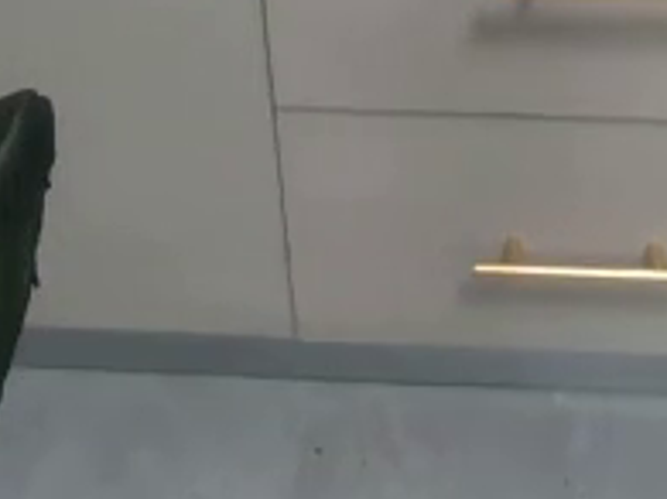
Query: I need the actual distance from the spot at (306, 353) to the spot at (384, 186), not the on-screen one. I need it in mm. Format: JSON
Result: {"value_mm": 204}
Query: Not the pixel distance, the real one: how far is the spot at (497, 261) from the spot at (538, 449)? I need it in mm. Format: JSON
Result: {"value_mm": 152}
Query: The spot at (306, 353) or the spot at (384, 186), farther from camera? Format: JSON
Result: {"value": "spot at (306, 353)"}
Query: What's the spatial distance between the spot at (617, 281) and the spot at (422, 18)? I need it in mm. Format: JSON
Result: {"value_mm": 261}
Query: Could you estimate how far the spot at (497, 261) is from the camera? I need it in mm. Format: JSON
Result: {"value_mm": 811}
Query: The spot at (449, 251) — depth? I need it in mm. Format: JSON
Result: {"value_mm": 808}
